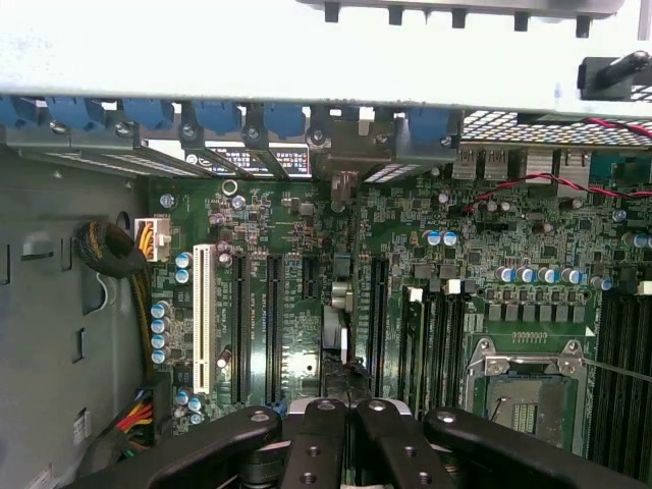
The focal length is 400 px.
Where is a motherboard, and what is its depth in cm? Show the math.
Pixel: (467, 301)
Opposite edges: (152, 292), (644, 324)
Size in the image = sqrt((644 - 152)^2 + (324 - 292)^2) = 493 px
Actual size ≈ 29.9 cm
Distance from the camera = focal length * actual size / size in the image = 400 * 29.9 / 493 = 24.3 cm
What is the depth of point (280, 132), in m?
0.12
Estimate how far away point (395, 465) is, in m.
0.08
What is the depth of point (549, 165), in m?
0.21
